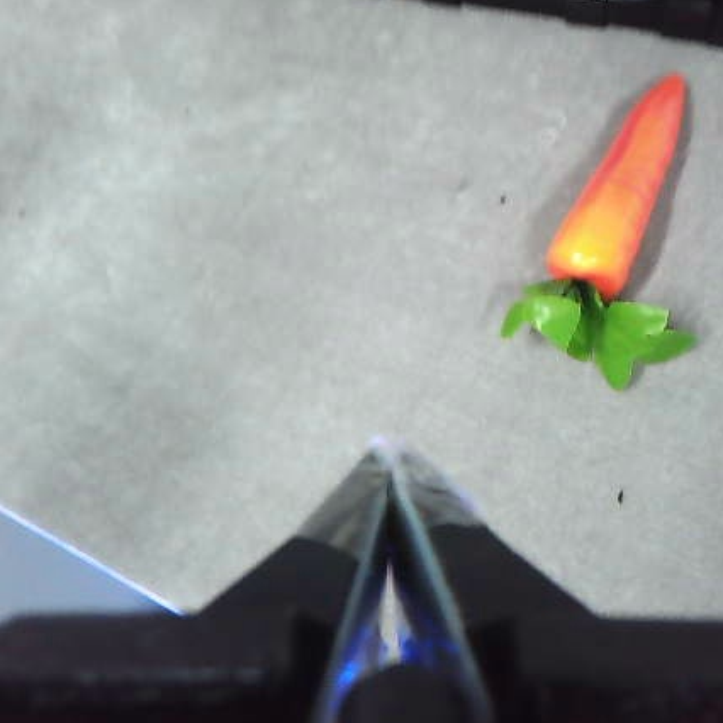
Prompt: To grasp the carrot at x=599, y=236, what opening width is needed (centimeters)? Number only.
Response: 3.1

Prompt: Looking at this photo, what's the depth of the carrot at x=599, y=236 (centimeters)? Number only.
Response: 34.9

